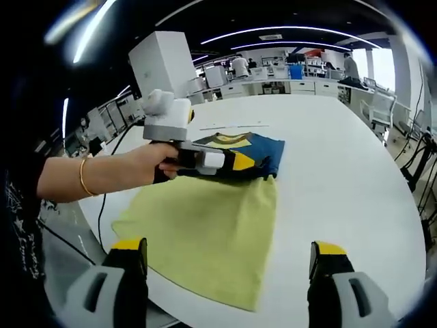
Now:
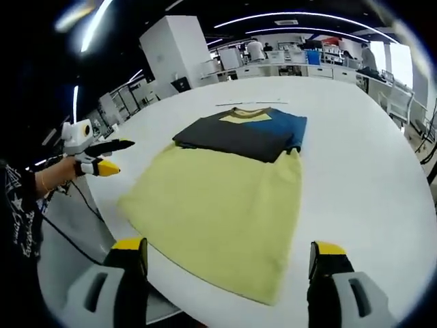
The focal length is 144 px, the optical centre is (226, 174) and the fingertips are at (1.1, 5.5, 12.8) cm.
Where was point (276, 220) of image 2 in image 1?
[253, 239]
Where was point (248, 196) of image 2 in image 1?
[229, 219]
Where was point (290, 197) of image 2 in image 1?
[266, 219]
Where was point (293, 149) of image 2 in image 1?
[269, 176]
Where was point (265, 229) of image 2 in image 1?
[245, 247]
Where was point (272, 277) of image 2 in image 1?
[252, 288]
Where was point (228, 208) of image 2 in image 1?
[212, 230]
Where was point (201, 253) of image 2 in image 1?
[189, 269]
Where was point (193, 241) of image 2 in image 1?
[182, 259]
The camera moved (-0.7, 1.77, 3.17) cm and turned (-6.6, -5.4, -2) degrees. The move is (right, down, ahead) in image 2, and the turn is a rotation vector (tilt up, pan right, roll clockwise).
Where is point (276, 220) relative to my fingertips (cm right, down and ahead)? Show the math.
Same point in image 1: (253, 239)
Lens distortion: too large to triangulate
Estimated depth ≈ 16.8 cm
Right of the camera ≈ 6.3 cm
Down from the camera ≈ 5.8 cm
Offset = (right, down, depth) - fingertips = (6.3, 5.8, 16.8) - (1.1, 5.5, 12.8) = (5.2, 0.3, 4.0) cm
Would closing now pinch that exact spot? no
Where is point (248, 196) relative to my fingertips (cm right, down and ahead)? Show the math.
Same point in image 1: (229, 219)
Lens distortion: small
Corrected for the turn = (229, 219) rotated by (6.6, 5.4, 2) degrees = (241, 202)
Parallax in x = 241 - 248 = -7 px, too small to triangulate
Estimated depth ≈ 20.6 cm
Right of the camera = (x - centre x) × depth / focal length = (248 - 226) × 20.6 / 144 = 3.1 cm
Down from the camera = (y - centre y) × depth / focal length = (196 - 174) × 20.6 / 144 = 3.1 cm
Offset = (right, down, depth) - fingertips = (3.1, 3.1, 20.6) - (1.1, 5.5, 12.8) = (2.0, -2.4, 7.8) cm
Would closing now pinch that exact spot? no
